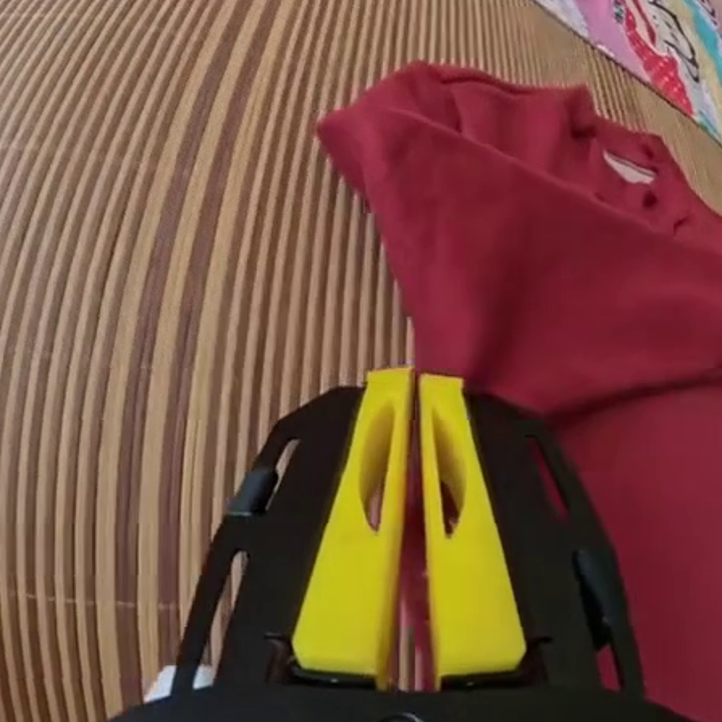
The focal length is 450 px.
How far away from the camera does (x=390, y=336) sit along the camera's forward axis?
0.864 ft

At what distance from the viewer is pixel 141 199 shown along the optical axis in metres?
0.224

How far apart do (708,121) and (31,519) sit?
0.999m

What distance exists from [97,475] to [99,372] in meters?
0.048

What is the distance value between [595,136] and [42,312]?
0.483m

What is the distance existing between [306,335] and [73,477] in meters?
0.137

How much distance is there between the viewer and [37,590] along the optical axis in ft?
0.549

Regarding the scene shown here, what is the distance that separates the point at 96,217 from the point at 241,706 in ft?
0.778

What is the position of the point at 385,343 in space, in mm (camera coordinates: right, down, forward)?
(14, -10, 260)

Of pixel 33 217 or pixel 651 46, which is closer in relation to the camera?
pixel 33 217

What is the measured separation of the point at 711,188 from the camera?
0.528 m

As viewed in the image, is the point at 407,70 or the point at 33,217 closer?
the point at 33,217

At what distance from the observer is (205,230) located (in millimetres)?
235

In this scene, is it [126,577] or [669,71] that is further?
[669,71]

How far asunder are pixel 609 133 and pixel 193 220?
0.429 meters

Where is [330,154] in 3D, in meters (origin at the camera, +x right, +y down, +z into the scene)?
(-0.021, -0.127, 0.266)

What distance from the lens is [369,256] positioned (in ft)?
0.878

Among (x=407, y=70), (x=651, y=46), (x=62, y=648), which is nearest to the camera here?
(x=62, y=648)

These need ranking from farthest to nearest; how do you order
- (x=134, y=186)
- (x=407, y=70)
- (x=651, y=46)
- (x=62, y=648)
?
(x=651, y=46) > (x=407, y=70) > (x=134, y=186) > (x=62, y=648)

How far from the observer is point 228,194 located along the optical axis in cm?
24.3

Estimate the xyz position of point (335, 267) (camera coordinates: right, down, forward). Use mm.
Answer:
(-15, -53, 258)

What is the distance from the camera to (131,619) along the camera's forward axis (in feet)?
0.593

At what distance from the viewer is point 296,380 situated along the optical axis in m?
0.237
